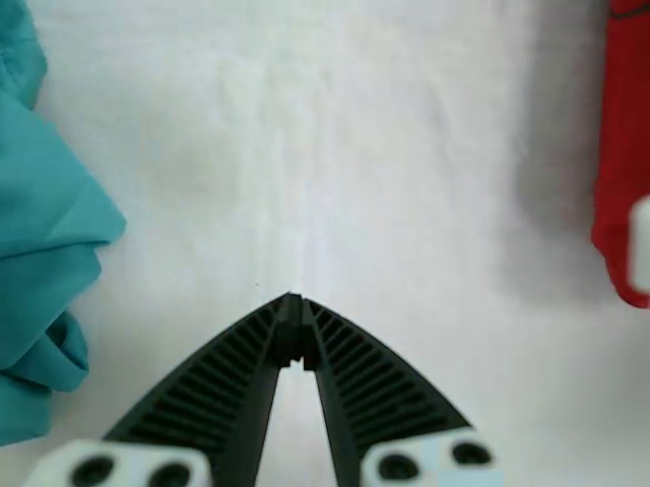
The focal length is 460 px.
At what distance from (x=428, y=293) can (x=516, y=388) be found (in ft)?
0.182

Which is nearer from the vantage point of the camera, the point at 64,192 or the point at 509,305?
the point at 64,192

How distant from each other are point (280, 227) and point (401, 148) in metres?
0.052

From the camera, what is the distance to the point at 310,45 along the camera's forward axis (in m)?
0.152

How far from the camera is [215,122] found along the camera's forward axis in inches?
6.29

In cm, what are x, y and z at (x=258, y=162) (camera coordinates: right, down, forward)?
(-2.4, -2.9, 16.3)

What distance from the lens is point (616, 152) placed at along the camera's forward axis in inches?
5.46

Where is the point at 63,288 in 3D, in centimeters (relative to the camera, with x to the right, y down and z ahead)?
(-8.7, 1.5, 15.3)

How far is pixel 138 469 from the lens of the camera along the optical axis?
7.0cm

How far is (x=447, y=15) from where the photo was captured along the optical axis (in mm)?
148

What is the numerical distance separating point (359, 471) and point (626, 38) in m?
0.137

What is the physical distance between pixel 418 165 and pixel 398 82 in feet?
0.095

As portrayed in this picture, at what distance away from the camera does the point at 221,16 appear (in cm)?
15.0

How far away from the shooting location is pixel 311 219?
16.8cm

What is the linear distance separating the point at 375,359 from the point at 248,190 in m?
0.087

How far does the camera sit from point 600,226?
5.84 inches

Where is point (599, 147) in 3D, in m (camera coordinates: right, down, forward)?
(0.094, -0.033, 0.158)

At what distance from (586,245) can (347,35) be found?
0.370 feet

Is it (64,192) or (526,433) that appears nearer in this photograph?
(64,192)

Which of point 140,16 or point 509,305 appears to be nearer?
point 140,16

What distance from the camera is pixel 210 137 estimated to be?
0.529 feet
